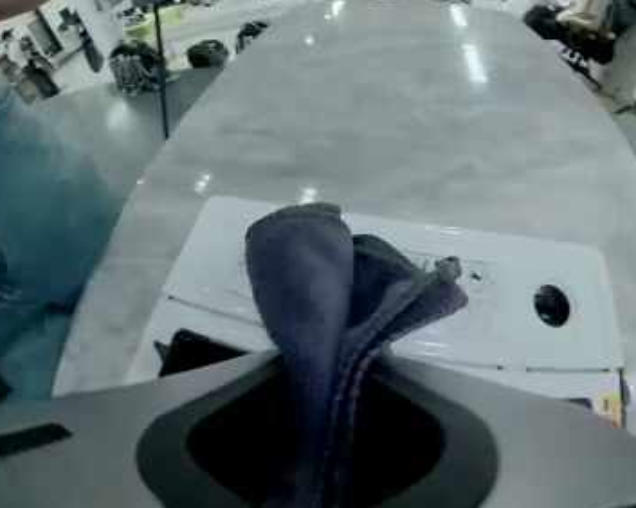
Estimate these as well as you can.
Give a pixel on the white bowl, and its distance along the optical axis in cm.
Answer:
I don't see the white bowl anywhere in the frame.
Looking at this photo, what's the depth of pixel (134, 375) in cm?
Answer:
That's 12.9 centimeters.
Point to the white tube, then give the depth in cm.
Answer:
There isn't a white tube in this view.
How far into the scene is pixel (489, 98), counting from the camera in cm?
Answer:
Around 30.8 centimeters.
